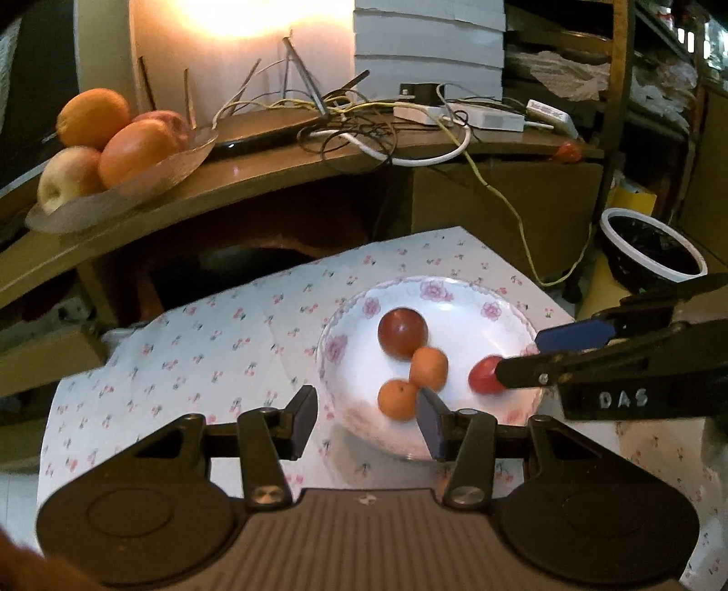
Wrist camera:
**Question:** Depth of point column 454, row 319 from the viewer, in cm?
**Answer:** 30.6 cm.

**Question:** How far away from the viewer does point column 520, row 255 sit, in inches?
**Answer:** 20.6 in.

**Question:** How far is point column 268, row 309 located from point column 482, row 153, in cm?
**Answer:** 34.6 cm.

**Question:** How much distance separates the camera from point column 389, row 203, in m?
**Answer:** 0.449 m.

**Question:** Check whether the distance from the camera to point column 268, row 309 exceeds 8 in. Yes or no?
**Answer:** Yes.

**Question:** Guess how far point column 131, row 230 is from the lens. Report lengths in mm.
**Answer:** 258 mm.

